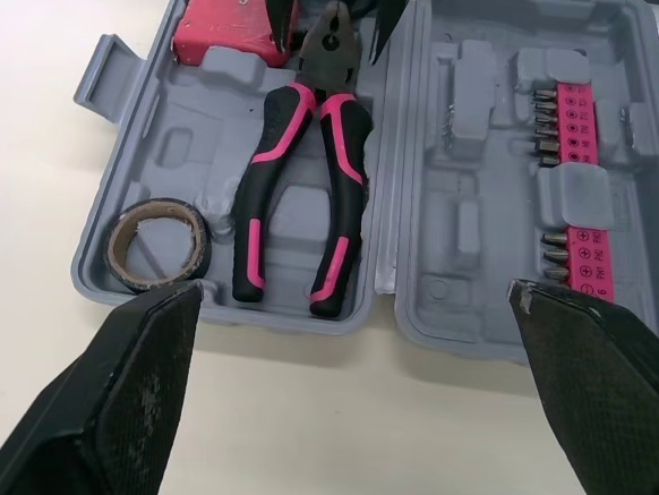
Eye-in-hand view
Input: Find the depth of the red tape measure at (232,24). Measure in cm. No need to be exact. Reply in plain English.
Output: The image puts the red tape measure at (232,24) at a depth of 22 centimeters.
Input: Find the depth of point (460,164). Measure in cm. No need to be exact. Reply in plain English.
Output: The image puts point (460,164) at a depth of 20 centimeters.
Input: Find the depth of point (391,387). Measure in cm. No need to be exact. Reply in plain English.
Output: The image puts point (391,387) at a depth of 17 centimeters.
Input: Find the depth of point (599,7). Measure in cm. No need to be exact. Reply in plain English.
Output: The image puts point (599,7) at a depth of 23 centimeters.
Input: Find the depth of point (532,248). Measure in cm. No need to be exact. Reply in plain English.
Output: The image puts point (532,248) at a depth of 19 centimeters.
Input: Find the depth of point (426,32). Measure in cm. No need to be exact. Reply in plain English.
Output: The image puts point (426,32) at a depth of 22 centimeters.
Input: If I'm looking through this camera, how far away is point (120,178) in cm? No need to be exact. Reply in plain English.
Output: The estimated depth of point (120,178) from the camera is 19 centimeters.
Input: I want to know how far point (426,32) is from the red tape measure at (232,24). Measure in cm. No need to be exact. Reply in plain English.
Output: Measured point to point, point (426,32) and the red tape measure at (232,24) are 10 centimeters apart.
